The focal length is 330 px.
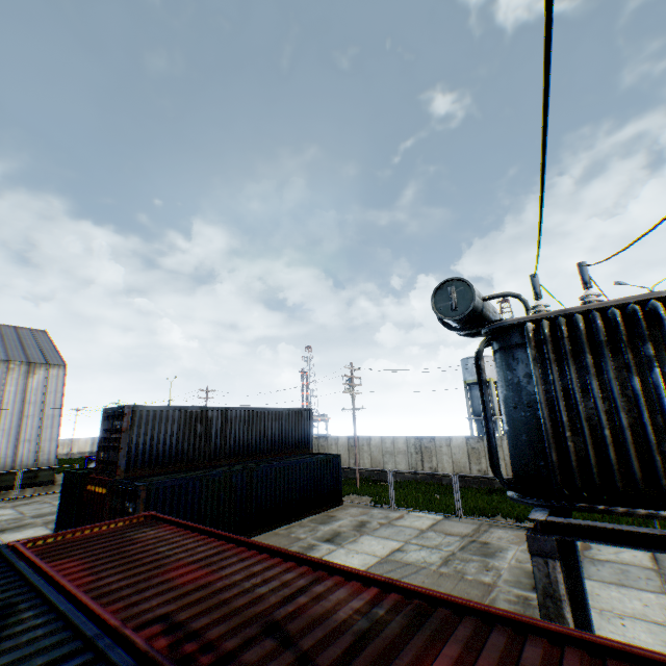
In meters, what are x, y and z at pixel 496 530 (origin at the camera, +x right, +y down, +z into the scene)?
(7.42, 8.92, 15.07)

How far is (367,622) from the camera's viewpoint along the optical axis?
352 cm

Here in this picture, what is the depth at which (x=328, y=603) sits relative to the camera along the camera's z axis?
12.9 feet

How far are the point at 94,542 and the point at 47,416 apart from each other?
3300 centimetres

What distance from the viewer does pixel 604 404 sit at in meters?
4.69

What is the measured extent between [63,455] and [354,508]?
74.0 m

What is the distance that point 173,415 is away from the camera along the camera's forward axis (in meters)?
16.0

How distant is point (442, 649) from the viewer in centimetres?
306

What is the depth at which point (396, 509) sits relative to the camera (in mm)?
19188

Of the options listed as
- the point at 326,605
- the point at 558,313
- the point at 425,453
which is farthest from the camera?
the point at 425,453

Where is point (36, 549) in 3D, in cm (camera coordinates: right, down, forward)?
(-540, 396, 607)

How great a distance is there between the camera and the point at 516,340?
552cm

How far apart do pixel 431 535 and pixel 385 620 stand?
1312 cm

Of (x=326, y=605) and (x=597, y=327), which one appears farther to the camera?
(x=597, y=327)

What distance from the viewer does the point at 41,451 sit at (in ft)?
96.8

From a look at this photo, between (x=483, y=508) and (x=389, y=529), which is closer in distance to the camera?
(x=389, y=529)

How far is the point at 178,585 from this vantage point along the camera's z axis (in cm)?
454

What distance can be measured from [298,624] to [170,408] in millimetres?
14503

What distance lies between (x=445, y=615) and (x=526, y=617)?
0.79 metres

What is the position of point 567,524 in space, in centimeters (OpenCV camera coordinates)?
(290, 237, 412)

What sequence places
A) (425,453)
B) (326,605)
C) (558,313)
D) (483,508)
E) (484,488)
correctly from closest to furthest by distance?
(326,605)
(558,313)
(483,508)
(484,488)
(425,453)

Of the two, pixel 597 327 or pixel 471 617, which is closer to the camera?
pixel 471 617

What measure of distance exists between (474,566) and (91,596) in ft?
38.7
